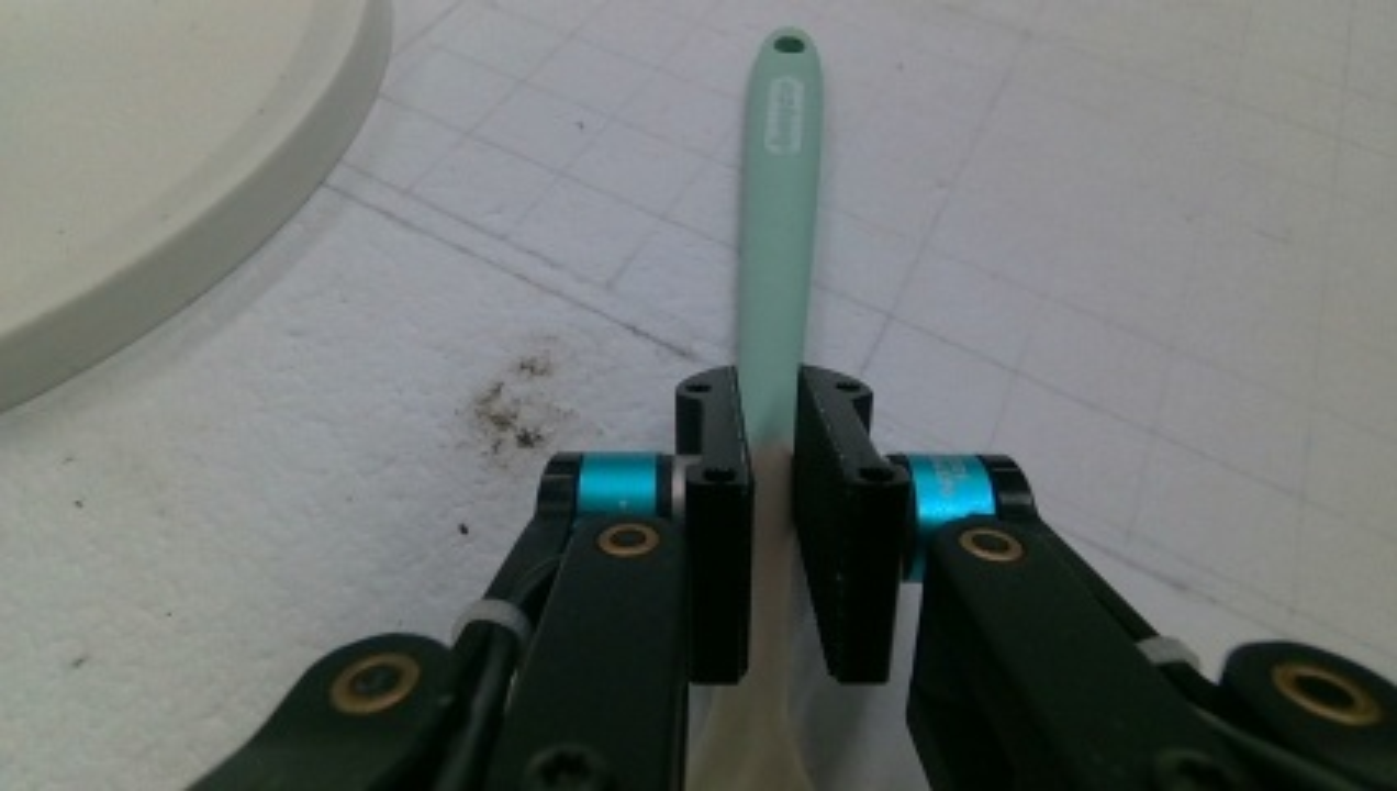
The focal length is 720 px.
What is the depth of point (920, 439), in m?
0.118
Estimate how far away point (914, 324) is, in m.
0.130
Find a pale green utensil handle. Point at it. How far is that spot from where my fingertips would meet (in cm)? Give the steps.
Where the fingertips would meet: at (760, 443), depth: about 11.4 cm
Pale green utensil handle: at (782, 90), depth: about 15.9 cm
Ahead = object depth - fingertip depth = 15.9 - 11.4 = 4.5 cm
Right of the fingertips: about 0.9 cm
Down from the fingertips: about -7.6 cm
Straight-line distance = sqrt(ahead^2 + right^2 + down^2) = sqrt(4.5^2 + 0.9^2 + (-7.6)^2) = 8.9 cm
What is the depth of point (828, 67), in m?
0.167
